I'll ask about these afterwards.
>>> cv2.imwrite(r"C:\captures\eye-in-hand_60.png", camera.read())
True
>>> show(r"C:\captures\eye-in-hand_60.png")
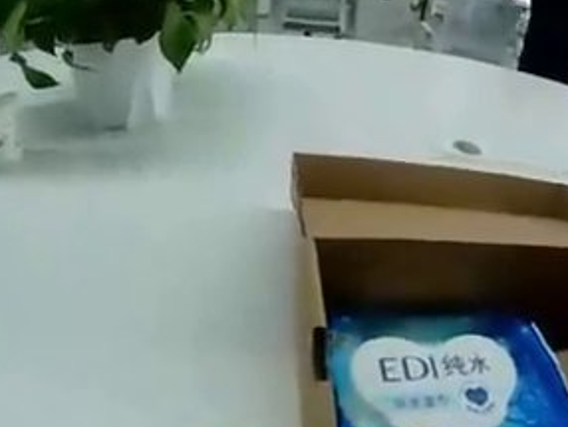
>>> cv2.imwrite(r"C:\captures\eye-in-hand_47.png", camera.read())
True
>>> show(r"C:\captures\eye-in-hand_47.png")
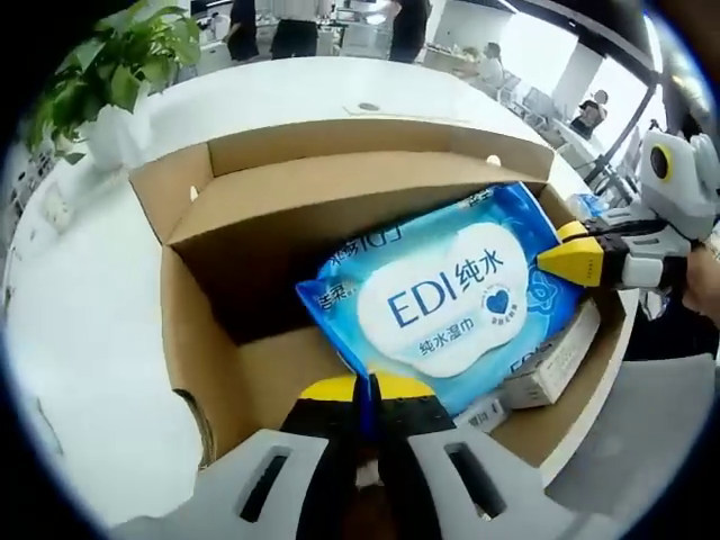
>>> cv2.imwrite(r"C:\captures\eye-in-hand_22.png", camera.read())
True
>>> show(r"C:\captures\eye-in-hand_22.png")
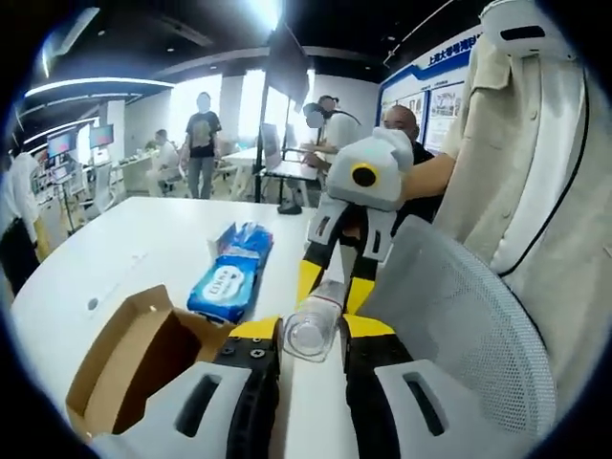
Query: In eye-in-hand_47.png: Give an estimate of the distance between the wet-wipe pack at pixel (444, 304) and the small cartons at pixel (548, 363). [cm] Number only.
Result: 8.3
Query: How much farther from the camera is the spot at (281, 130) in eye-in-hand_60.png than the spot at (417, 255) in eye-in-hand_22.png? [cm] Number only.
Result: 23.6
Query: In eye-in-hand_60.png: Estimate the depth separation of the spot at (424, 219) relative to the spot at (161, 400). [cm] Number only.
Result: 9.5
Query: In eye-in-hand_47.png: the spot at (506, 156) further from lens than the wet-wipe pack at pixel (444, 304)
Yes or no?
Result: Yes.
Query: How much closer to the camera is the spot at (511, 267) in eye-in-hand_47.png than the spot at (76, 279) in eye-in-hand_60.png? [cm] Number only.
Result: 18.5
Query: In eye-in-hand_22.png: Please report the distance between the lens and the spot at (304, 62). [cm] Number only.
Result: 94.1
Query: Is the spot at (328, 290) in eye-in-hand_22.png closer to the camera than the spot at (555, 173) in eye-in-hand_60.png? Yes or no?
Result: Yes.
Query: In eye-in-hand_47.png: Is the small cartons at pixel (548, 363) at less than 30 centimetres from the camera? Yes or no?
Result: Yes.
